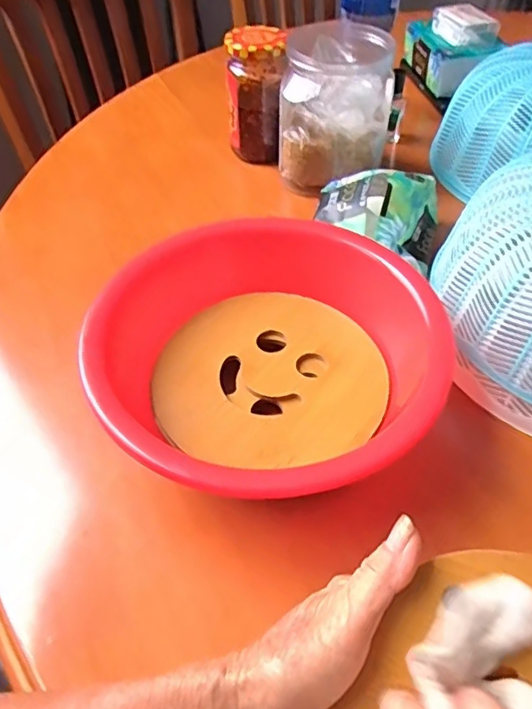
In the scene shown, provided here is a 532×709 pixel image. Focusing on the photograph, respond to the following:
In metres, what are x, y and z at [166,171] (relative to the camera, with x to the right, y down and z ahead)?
(-0.114, -0.209, 0.648)

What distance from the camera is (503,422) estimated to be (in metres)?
0.399

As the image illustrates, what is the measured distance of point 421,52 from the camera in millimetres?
755

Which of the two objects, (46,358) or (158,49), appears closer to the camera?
(46,358)

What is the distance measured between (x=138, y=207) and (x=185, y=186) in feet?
0.215

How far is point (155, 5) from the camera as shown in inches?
39.75

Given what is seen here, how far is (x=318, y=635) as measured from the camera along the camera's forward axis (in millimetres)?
244

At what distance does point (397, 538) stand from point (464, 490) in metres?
0.147

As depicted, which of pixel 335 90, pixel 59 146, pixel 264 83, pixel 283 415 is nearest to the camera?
pixel 283 415

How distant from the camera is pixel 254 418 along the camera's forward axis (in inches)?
14.96

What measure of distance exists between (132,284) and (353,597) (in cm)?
25.0

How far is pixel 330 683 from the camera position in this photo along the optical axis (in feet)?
0.788

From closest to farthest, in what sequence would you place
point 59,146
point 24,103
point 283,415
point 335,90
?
point 283,415 < point 335,90 < point 59,146 < point 24,103

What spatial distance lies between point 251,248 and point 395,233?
0.122 metres

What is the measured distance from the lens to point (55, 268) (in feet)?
1.796

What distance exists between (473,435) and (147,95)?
0.603 m

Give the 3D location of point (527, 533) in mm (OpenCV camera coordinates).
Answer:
(169, 116, 366)

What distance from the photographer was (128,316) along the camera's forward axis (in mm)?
391

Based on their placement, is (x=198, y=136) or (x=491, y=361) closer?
(x=491, y=361)

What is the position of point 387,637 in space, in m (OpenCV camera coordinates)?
(0.056, 0.129, 0.258)

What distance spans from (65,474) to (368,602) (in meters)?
0.480

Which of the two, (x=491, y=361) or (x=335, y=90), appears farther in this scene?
(x=335, y=90)

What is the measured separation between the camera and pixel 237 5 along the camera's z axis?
1105 millimetres
